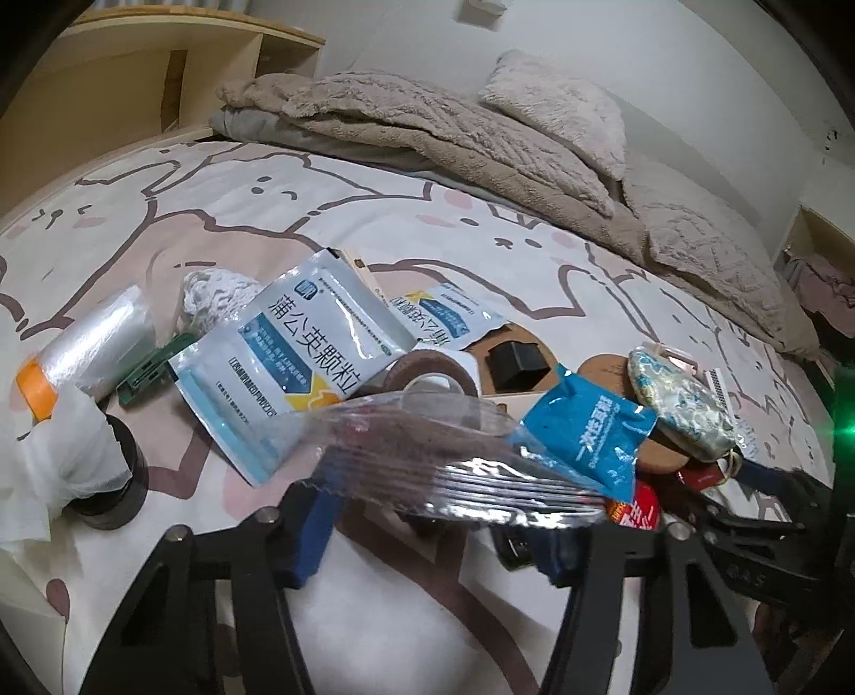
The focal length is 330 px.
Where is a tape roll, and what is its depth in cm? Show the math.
Location: (422, 370)
Opposite edges: (390, 369), (468, 374)
Span in the image = sqrt((468 - 390)^2 + (374 - 369)^2) = 78 px
Physical span: about 3.4 cm
Depth = focal length * physical span / span in the image = 330 * 3.4 / 78 = 14.4 cm
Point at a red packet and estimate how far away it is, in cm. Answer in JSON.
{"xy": [639, 515], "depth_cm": 12.2}
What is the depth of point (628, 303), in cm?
34.7
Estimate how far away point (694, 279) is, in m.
0.540
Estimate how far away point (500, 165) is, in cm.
49.4
